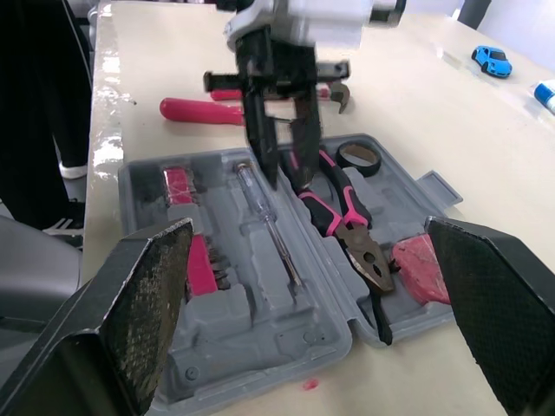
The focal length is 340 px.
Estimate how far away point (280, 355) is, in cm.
19.3
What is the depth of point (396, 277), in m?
0.24
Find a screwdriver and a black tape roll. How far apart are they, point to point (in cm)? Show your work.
Screwdriver: pixel (264, 213), depth ≈ 26.6 cm
Black tape roll: pixel (357, 155), depth ≈ 33.8 cm
Gap across the image ≈ 10.7 cm
Depth gap = 33.8 - 26.6 = 7.2 cm
Total distance = sqrt(gap across the image^2 + depth gap^2) = sqrt(10.7^2 + 7.2^2) = 12.9 cm
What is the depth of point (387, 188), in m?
0.31
